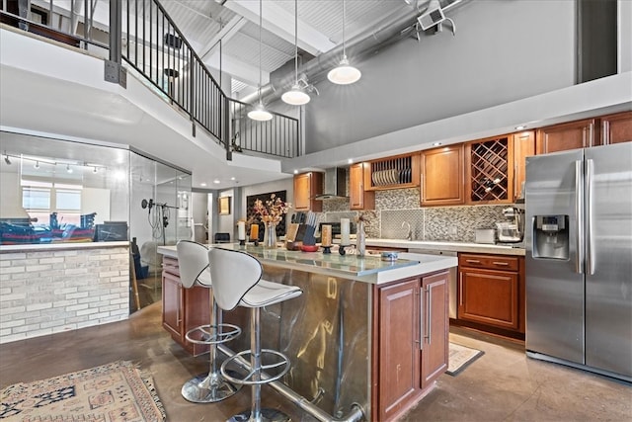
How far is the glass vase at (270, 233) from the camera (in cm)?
309.0
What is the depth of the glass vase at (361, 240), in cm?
227.7
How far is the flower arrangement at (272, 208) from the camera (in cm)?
302.0
